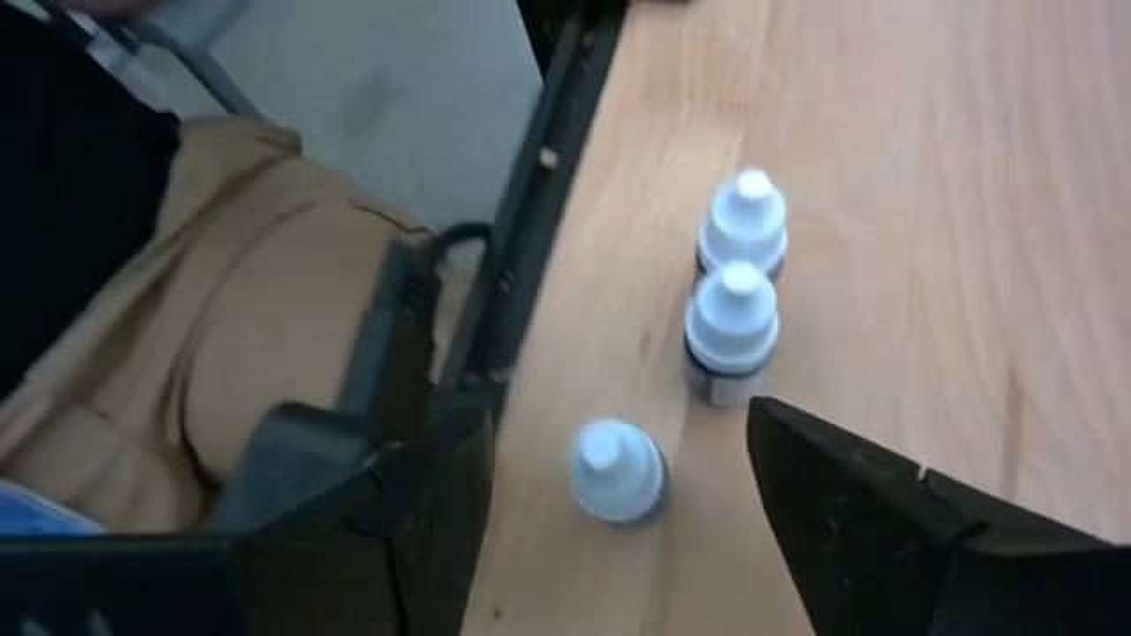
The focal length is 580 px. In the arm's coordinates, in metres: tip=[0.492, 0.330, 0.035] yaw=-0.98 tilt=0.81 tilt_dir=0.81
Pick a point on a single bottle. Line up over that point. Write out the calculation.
Single bottle: at (617, 472)
Where the gripper would land: (622, 418)
Offset right in the image ≈ 0.000 m
Offset up in the image ≈ -0.012 m
Image right, in the arm's axes = (cos(yaw), sin(yaw)) = (cos(-0.98), sin(-0.98)) = (0.557, -0.830)
Image up, in the arm's axes = (-sin(yaw), cos(yaw)) = (0.830, 0.557)
Move = offset right · image right + offset up · image up = 0.000 · (0.557, -0.830) + (-0.012) · (0.830, 0.557) = (-0.010, -0.007) m
Goal = tip + move = (0.492, 0.330) + (-0.010, -0.007) = (0.482, 0.323) m
Distance to move = √((-0.010)² + (-0.007)²) = 0.012 m
Lined up already (within 0.02 m)? 0.012 < 0.02, so yes
